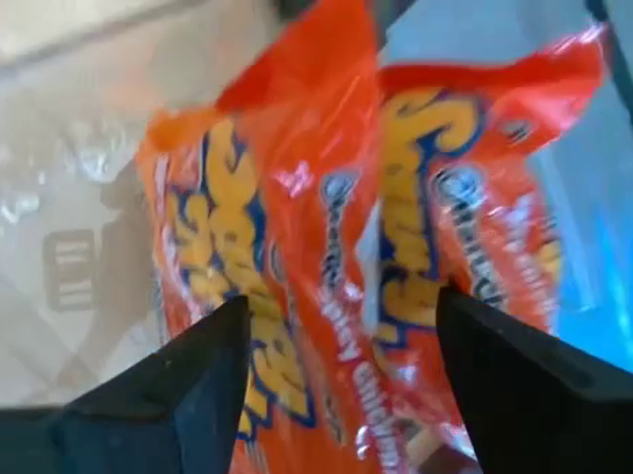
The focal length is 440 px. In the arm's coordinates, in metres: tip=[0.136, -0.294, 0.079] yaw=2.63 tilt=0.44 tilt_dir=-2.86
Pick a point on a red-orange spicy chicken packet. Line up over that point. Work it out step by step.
Red-orange spicy chicken packet: pixel (469, 116)
Spot straight below the gripper: (340, 319)
Error right in the picture ≈ 0.020 m
Error up in the picture ≈ 0.047 m
Picture right, in the arm's axes = (cos(yaw), sin(yaw)) = (cos(2.63), sin(2.63)) = (-0.872, 0.490)
Picture up, in the arm's axes = (-sin(yaw), cos(yaw)) = (-0.490, -0.872)
Move = error right * picture right + error up * picture up = 0.020 * (-0.872, 0.490) + 0.047 * (-0.490, -0.872) = (-0.040, -0.031) m
Target = tip + move = (0.136, -0.294) + (-0.040, -0.031) = (0.096, -0.325) m
Distance to move = sqrt((-0.040)^2 + (-0.031)^2) = 0.051 m
Lined up already (within 0.02 m)? 0.051 >= 0.02, so no
